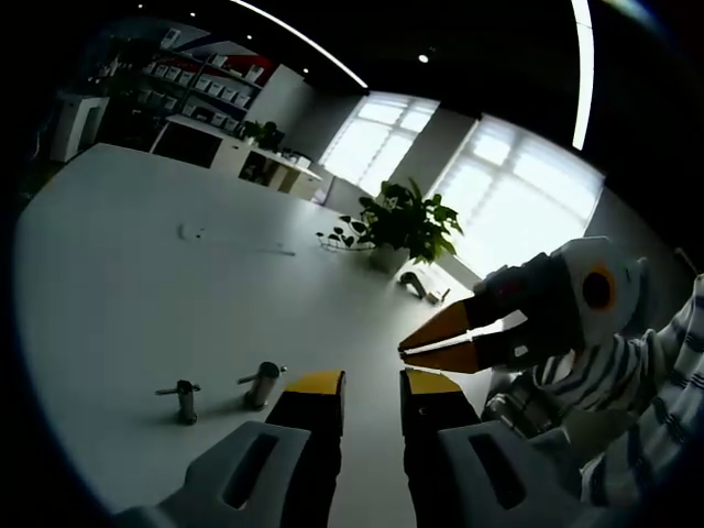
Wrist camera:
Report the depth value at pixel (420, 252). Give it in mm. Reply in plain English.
Along the camera's viewing axis, pixel (420, 252) is 790 millimetres out.
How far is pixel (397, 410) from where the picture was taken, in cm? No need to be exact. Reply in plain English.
Looking through the camera, pixel (397, 410) is about 31 centimetres away.
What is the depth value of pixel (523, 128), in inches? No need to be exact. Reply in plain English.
The estimated depth of pixel (523, 128) from the camera is 76 inches.
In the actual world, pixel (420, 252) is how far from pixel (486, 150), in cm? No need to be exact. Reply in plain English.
The estimated distance from pixel (486, 150) to pixel (420, 252) is 238 centimetres.
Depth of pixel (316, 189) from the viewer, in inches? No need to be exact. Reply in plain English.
Looking through the camera, pixel (316, 189) is about 127 inches away.
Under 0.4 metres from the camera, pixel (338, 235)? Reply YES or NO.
NO
